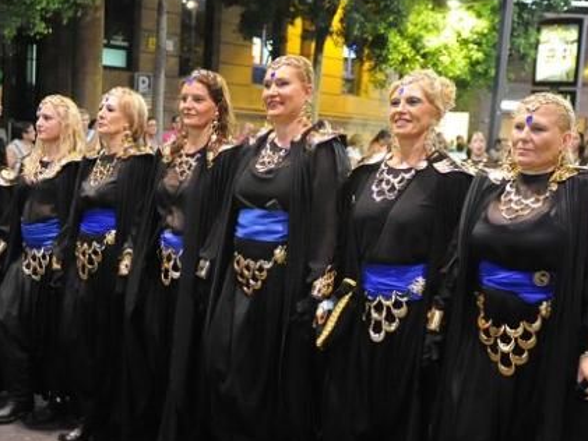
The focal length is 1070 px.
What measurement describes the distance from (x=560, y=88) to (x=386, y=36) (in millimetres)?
6565

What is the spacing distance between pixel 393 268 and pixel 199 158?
1424 mm

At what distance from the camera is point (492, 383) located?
4525mm

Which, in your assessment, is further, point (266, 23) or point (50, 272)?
point (266, 23)

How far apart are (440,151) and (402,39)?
21274mm

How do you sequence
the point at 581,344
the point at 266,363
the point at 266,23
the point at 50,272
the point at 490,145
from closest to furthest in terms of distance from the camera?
the point at 581,344 → the point at 266,363 → the point at 50,272 → the point at 490,145 → the point at 266,23

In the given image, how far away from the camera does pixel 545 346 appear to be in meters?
4.44

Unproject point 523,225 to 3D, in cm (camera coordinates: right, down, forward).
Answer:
(92, 2, 449)

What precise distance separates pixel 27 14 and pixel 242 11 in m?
10.3

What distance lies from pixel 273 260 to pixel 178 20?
22.3 metres

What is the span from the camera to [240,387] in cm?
542

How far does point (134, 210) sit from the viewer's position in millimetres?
6264

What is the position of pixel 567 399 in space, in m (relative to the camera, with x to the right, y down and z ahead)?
(1.08, 0.72, 4.40)

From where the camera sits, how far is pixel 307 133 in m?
5.49

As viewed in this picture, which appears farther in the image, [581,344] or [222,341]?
[222,341]

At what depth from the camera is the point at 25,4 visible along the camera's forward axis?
16.7m

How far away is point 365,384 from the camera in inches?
197

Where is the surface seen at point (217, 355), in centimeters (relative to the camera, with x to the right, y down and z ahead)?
(-40, 70, 549)

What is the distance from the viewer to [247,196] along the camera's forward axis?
18.0 feet

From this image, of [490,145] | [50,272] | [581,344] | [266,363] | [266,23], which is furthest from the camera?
[266,23]

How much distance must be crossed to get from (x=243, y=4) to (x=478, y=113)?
22.8 meters

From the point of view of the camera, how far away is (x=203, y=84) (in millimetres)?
5934
